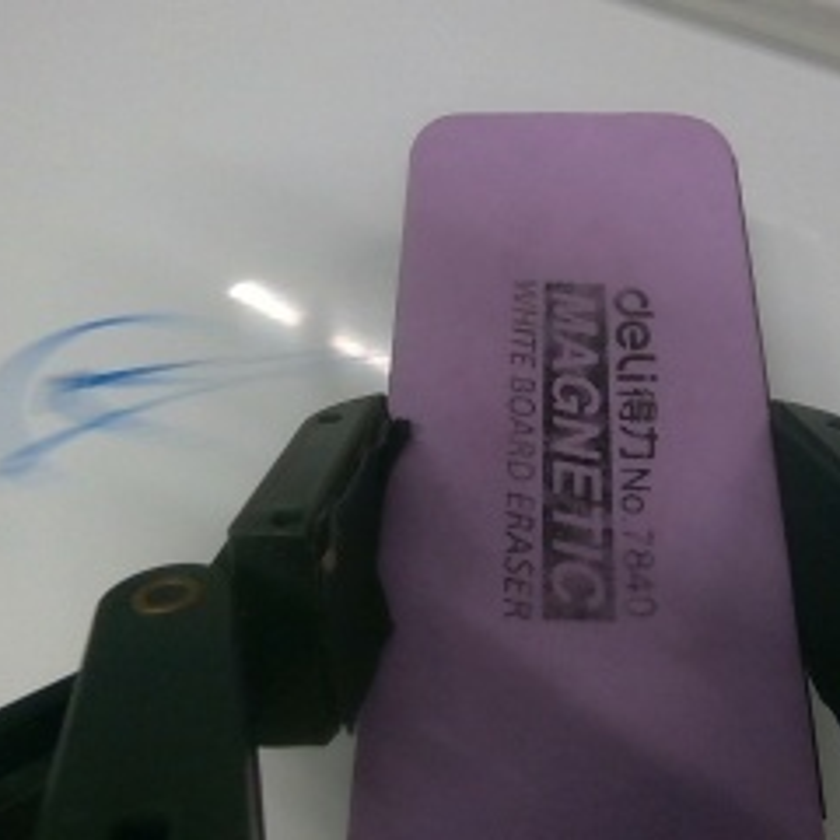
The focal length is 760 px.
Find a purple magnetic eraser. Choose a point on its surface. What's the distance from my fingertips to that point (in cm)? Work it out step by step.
Where the fingertips would meet: at (559, 464), depth ≈ 11.2 cm
Purple magnetic eraser: at (586, 712), depth ≈ 7.7 cm
Forward = object depth − fingertip depth = 7.7 − 11.2 = -3.5 cm
Right of the fingertips ≈ 0.0 cm
Down from the fingertips ≈ 2.3 cm
Straight-line distance = √(forward² + right² + down²) = √((-3.5)² + 0.0² + 2.3²) = 4.2 cm
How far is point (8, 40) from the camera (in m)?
0.17
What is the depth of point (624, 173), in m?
0.10
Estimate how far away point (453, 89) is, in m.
0.16
